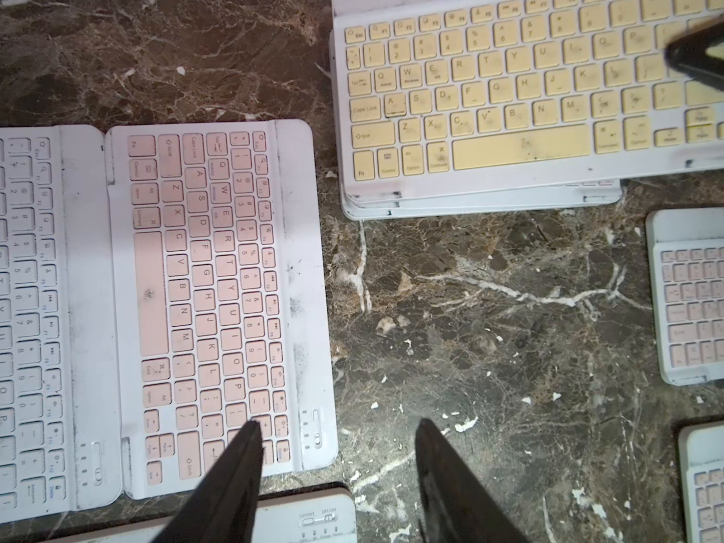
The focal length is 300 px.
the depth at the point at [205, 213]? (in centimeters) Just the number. 21.7
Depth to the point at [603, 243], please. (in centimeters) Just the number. 29.6
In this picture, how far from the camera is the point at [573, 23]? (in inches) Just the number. 8.8
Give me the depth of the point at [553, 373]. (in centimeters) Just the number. 28.1
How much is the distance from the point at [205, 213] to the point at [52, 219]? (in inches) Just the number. 4.0
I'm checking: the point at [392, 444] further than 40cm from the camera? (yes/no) No
